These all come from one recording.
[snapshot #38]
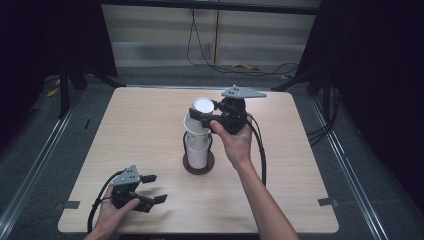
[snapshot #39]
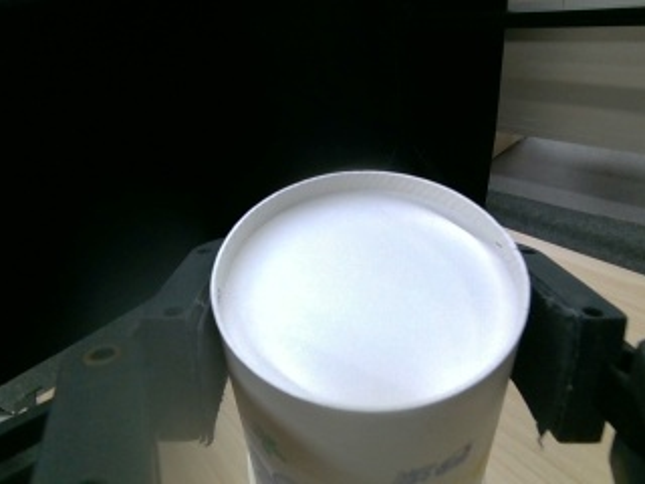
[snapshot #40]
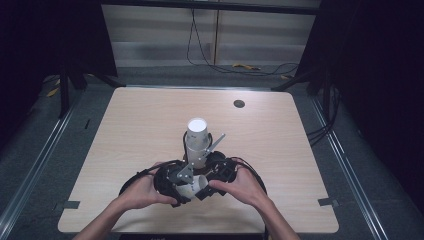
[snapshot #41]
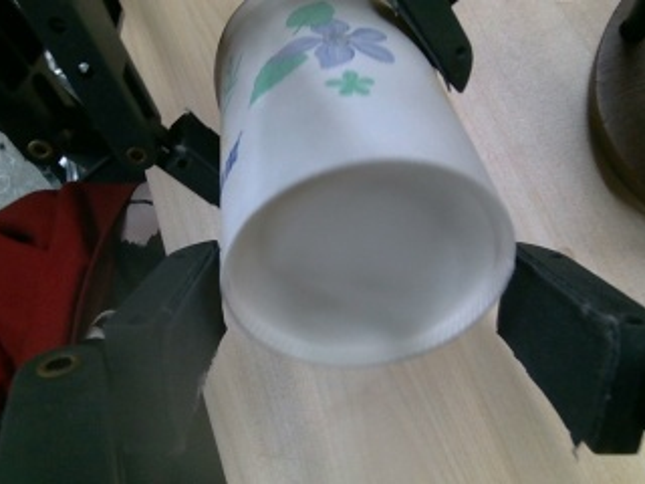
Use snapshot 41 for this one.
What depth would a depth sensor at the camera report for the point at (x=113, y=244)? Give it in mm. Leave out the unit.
316
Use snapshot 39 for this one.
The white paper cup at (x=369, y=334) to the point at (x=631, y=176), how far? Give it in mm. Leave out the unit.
2098
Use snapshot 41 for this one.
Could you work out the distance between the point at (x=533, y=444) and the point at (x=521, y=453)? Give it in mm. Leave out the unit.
5
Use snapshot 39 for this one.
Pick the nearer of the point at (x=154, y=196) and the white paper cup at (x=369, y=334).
white paper cup at (x=369, y=334)
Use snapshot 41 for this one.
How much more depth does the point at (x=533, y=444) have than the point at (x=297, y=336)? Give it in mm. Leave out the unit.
47
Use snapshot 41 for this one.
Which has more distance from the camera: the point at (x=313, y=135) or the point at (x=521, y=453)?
point at (x=521, y=453)
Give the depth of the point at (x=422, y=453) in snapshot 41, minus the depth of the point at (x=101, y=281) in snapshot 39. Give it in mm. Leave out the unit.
-581
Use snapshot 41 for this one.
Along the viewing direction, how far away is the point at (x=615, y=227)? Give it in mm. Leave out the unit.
139
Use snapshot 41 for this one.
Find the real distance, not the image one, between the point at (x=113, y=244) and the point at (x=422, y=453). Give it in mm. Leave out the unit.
258
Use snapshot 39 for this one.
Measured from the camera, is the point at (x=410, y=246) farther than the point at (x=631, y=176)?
Nope.
